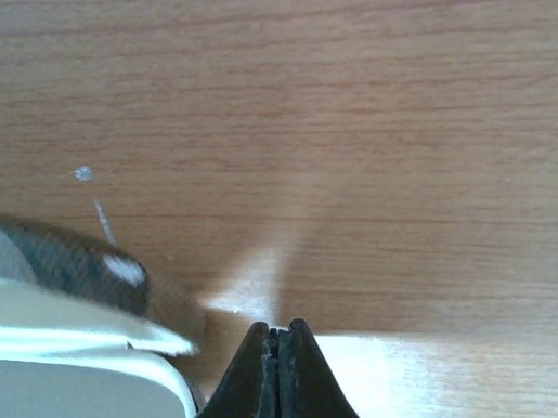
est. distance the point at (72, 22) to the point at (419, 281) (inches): 3.9
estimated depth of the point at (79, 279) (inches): 3.7
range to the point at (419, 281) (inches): 3.7
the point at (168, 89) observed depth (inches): 3.7
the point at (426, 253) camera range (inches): 3.6
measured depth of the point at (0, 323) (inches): 4.1
